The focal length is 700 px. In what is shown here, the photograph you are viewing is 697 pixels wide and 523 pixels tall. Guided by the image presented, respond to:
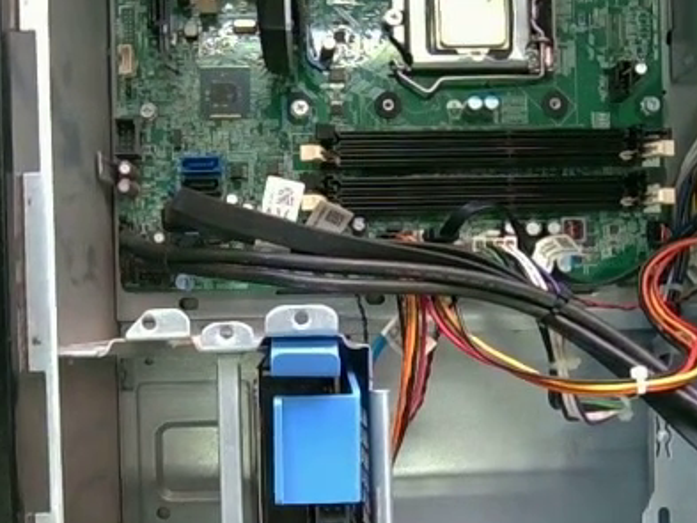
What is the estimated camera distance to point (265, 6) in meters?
0.252

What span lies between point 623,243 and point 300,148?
150mm

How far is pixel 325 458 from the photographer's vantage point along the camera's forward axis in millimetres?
163

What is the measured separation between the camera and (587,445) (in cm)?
32.9

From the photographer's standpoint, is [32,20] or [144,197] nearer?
[32,20]

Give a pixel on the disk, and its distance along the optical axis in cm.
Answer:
(316, 438), 16.3 cm

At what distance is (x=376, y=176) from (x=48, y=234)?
176 mm

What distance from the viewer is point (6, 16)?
0.154 meters

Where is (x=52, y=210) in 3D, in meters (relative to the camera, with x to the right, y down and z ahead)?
(-0.067, -0.011, 0.156)

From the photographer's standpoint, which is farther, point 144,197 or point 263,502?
point 144,197

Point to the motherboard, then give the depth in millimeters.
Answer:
(421, 57), 316 millimeters

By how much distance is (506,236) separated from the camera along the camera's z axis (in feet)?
0.986

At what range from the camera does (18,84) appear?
15.4 cm

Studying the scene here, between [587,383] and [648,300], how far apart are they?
0.230 ft

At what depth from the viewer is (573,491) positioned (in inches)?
12.82

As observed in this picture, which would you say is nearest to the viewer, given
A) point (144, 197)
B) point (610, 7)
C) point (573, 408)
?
point (573, 408)

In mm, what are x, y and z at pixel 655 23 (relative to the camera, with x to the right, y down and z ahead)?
(138, -106, 334)

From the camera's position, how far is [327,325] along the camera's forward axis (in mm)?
166

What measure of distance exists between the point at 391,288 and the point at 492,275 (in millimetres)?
39
